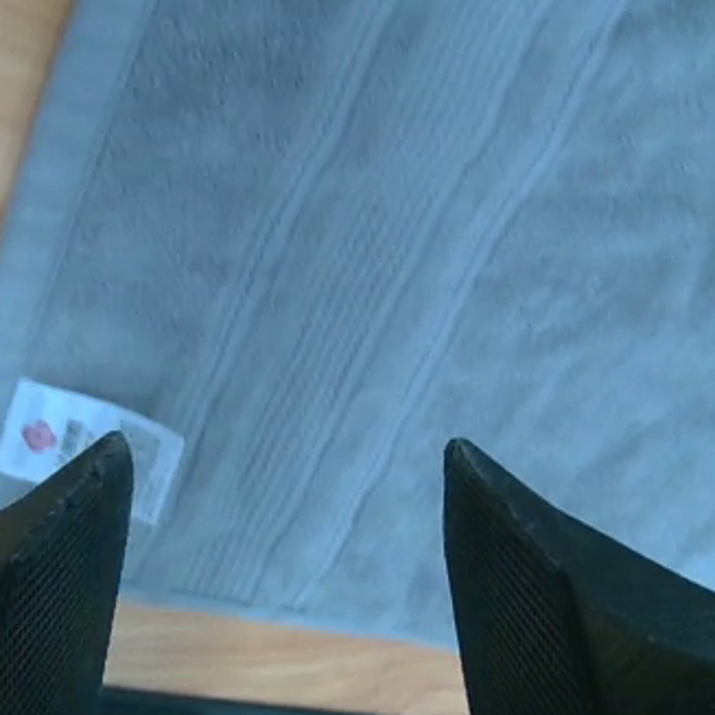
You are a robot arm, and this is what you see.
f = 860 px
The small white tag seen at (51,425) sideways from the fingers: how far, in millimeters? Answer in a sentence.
The lateral move that lines the hand up with the small white tag seen at (51,425) is 69 millimeters left.
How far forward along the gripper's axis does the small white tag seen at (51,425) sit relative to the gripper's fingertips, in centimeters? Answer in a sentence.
To be level with the small white tag seen at (51,425), the gripper must still advance 5.9 centimeters.
